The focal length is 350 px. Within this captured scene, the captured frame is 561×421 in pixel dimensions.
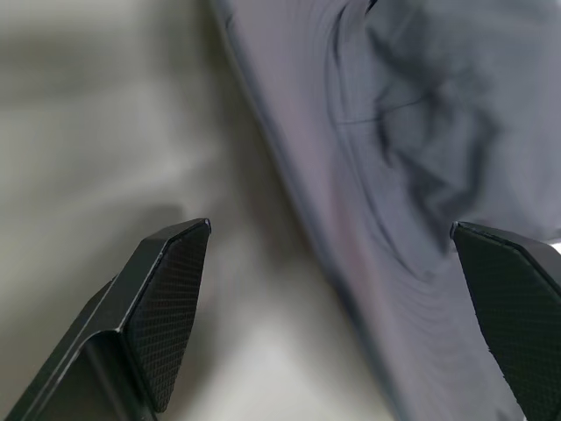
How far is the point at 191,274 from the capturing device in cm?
8.7

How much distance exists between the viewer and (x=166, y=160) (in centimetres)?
11.2

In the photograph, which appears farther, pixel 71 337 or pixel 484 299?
pixel 484 299

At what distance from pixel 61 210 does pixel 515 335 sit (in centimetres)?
11.1

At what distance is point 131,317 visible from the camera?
0.198 feet

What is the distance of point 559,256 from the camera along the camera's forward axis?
0.071 metres

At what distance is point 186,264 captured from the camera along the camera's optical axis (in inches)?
3.22

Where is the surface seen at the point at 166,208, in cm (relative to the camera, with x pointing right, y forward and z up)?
(-3.4, 10.9, 0.1)

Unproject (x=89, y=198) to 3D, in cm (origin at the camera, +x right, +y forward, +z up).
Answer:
(-5.1, 9.3, 0.3)

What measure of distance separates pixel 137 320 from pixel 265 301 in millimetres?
70

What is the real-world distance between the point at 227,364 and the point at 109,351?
0.061 meters

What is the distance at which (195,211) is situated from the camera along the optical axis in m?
0.116

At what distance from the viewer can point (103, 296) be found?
0.062m

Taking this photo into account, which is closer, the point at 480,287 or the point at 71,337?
the point at 71,337

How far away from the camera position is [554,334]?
64mm

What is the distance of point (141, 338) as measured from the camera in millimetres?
63

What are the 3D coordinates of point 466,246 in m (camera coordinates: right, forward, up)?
(0.053, 0.095, -0.010)

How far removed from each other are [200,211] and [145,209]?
19 mm

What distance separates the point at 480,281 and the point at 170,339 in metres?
0.078

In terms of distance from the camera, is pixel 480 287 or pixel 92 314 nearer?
pixel 92 314
